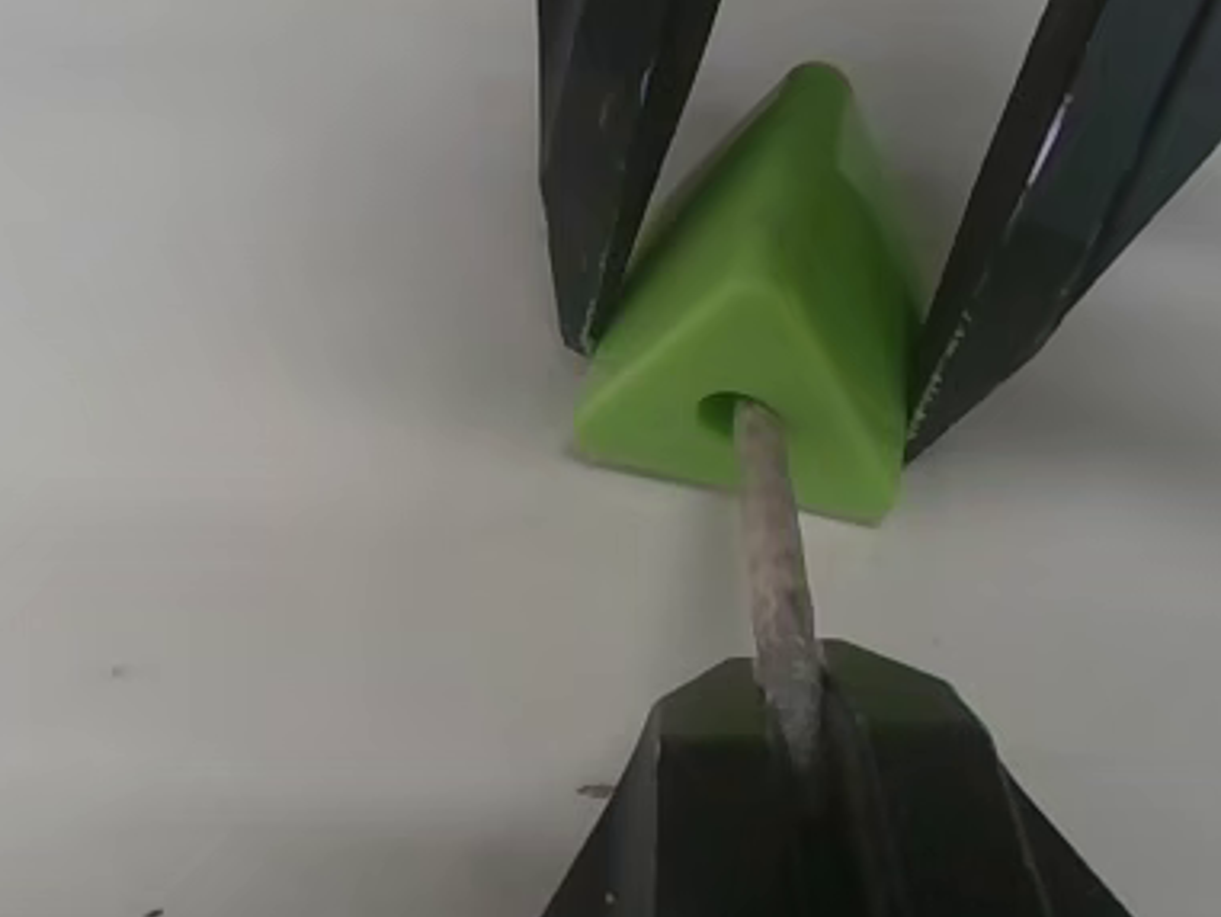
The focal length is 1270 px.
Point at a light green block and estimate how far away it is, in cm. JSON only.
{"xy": [773, 290], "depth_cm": 10.6}
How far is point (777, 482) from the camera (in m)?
0.107
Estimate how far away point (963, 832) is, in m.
0.068
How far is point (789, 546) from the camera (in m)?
0.097
